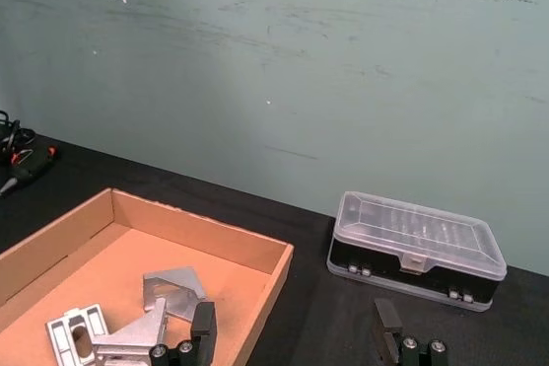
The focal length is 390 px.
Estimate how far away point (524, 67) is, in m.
0.57
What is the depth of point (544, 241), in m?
0.66
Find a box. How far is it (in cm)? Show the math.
Position in the image: (424, 252)
Opposite edges: (334, 229), (505, 272)
Size in pixels = sqrt((505 - 334)**2 + (272 - 229)**2) = 176 px
Real size ~ 15.4 cm
Distance = focal length * real size / size in pixels = 390 * 15.4 / 176 = 34.1 cm
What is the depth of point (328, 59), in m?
0.67
